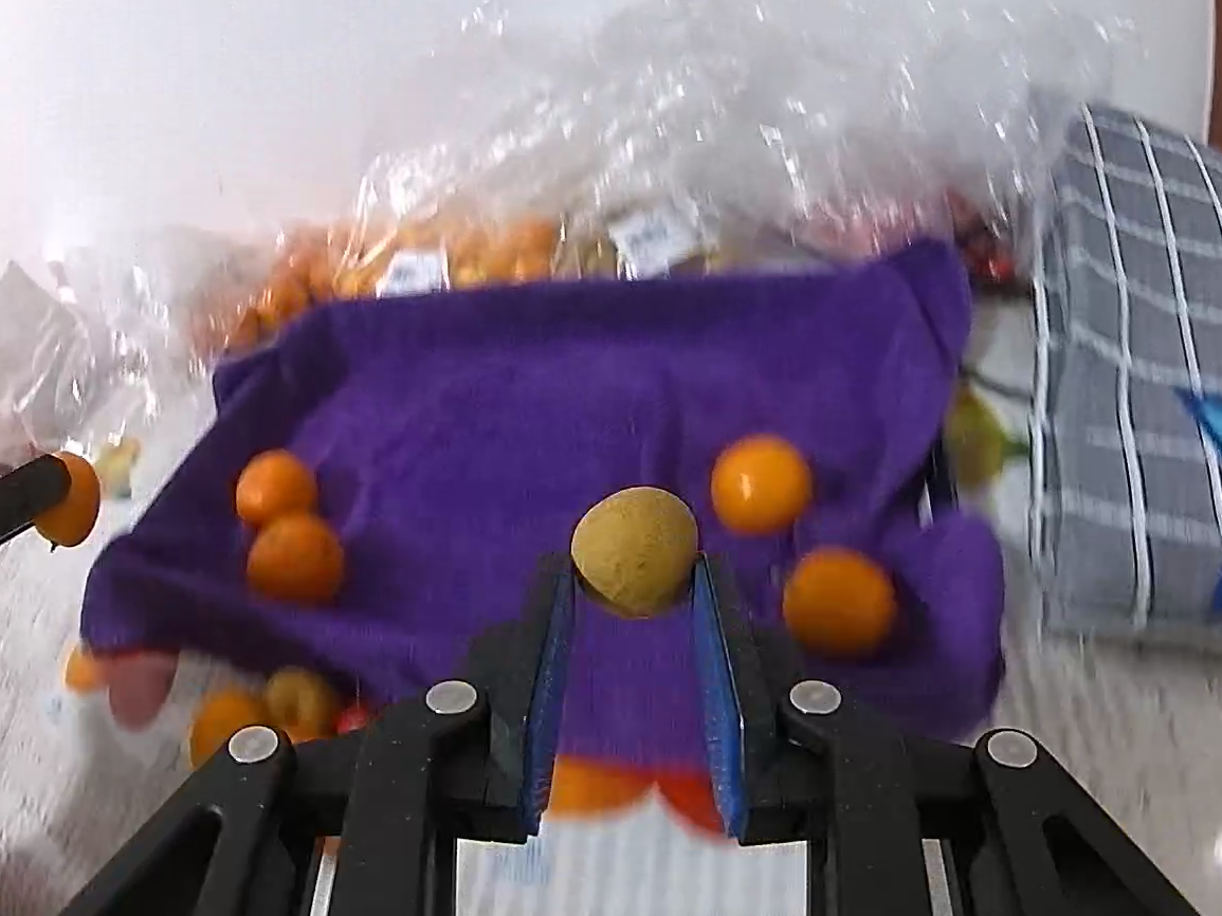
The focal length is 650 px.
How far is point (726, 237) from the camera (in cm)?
33.3
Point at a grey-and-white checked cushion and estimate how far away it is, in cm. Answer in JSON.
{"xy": [1182, 281], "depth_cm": 22.8}
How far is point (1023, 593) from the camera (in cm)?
18.4
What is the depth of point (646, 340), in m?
0.320
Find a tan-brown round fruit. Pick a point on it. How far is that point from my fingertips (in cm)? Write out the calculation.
Where the fingertips would meet: pixel (637, 587), depth ≈ 12.9 cm
Tan-brown round fruit: pixel (634, 551), depth ≈ 11.7 cm
Forward = object depth - fingertip depth = 11.7 - 12.9 = -1.2 cm
Right of the fingertips ≈ -0.1 cm
Down from the fingertips ≈ -1.0 cm
Total distance = √(forward² + right² + down²) = √((-1.2)² + (-0.1)² + (-1.0)²) = 1.6 cm
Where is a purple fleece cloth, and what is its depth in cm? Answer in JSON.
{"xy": [515, 408], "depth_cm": 30.5}
